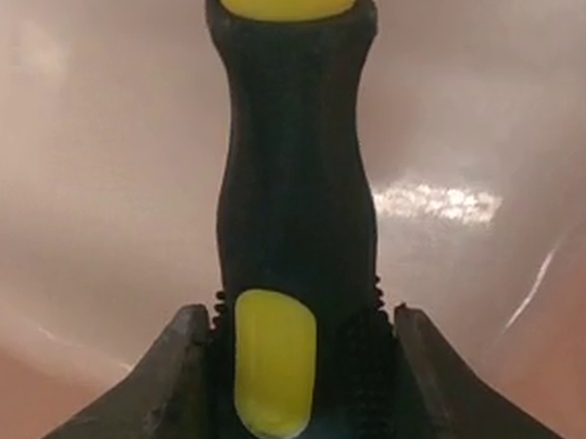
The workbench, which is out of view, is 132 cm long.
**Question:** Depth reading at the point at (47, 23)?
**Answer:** 0.213 m

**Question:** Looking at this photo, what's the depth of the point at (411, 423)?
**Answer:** 0.113 m

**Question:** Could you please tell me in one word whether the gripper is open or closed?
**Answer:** Closed

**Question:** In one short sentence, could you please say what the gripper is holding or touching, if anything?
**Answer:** The gripper is holding a black and yellow tool handle.

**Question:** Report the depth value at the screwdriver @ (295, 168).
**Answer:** 0.117 m

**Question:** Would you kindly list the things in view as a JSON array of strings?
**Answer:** ["black and yellow tool handle", "dark gripper fingers", "shiny pale surface"]

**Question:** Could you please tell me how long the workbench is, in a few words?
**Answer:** 132 cm long

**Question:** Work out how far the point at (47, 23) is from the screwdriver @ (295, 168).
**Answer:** 0.119 m

